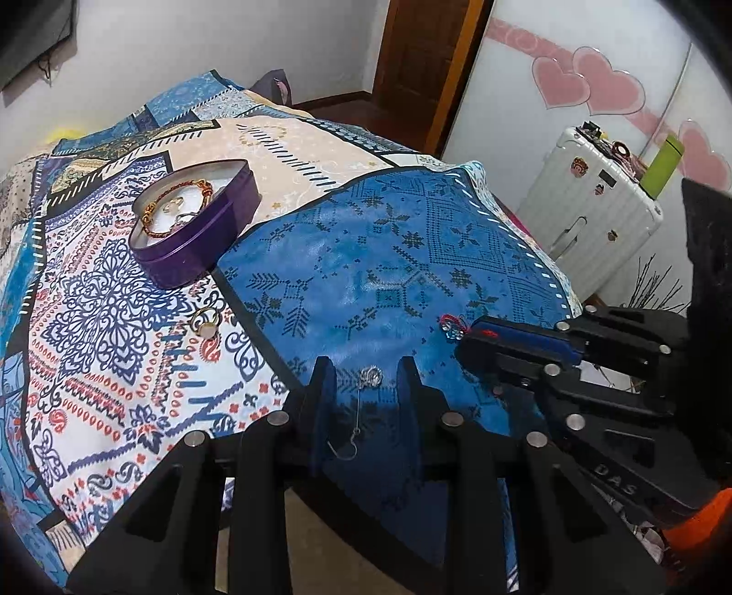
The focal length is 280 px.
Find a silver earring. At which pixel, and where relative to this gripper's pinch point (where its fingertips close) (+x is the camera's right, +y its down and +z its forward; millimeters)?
(372, 378), offset (3, 3, -7)

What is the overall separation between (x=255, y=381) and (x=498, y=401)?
120 mm

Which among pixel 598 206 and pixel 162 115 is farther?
pixel 598 206

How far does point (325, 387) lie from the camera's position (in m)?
0.10

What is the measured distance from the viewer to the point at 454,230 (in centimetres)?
17.7

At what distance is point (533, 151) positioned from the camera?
0.82 meters

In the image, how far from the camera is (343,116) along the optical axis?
5.349 feet

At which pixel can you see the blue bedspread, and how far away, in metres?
[366, 275], 0.156 metres

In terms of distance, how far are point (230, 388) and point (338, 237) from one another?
4.10 inches

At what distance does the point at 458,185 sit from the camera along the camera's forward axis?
20.2cm

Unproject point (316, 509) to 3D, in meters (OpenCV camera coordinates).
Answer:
(-0.020, 0.084, 0.085)

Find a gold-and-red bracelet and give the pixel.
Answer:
[179,206]

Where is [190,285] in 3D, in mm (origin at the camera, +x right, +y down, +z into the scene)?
(-109, -6, 150)

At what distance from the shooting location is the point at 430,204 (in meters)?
0.18

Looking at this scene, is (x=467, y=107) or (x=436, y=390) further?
(x=467, y=107)

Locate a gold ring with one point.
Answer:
[205, 323]

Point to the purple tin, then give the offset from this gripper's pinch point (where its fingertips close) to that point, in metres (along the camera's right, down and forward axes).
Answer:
[197,247], offset (-0.098, -0.062, 0.010)

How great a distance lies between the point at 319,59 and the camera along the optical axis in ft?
4.33

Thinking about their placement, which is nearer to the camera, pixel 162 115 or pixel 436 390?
pixel 436 390

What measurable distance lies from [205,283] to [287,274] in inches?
2.11

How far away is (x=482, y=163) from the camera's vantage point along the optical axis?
101.9cm

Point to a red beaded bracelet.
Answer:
(451, 326)

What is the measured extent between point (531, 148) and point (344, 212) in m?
1.03
